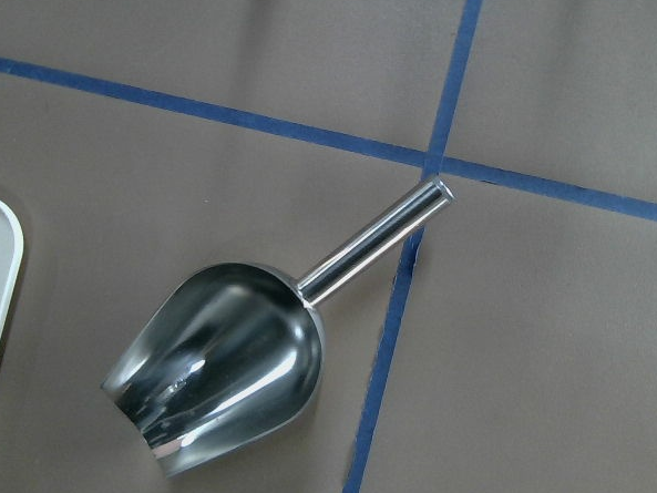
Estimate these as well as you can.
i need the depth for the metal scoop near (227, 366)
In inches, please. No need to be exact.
Roughly 12 inches
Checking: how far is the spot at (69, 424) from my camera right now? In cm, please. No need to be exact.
Roughly 33 centimetres
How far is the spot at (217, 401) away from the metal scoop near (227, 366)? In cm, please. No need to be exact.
Roughly 2 centimetres
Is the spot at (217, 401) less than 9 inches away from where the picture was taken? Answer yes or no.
No
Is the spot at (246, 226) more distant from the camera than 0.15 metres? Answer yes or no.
Yes
